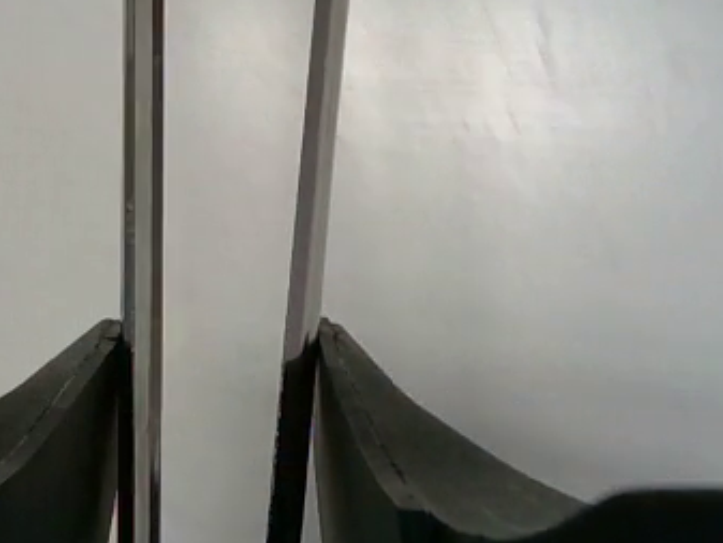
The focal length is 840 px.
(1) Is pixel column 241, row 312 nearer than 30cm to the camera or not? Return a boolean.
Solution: true
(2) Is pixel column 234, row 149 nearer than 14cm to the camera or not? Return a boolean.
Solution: false
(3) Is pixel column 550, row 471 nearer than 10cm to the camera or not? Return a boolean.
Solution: false
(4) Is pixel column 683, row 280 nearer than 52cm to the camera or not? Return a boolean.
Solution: true
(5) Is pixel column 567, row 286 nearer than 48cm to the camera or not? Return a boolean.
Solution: true
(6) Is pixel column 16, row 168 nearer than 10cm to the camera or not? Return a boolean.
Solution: false
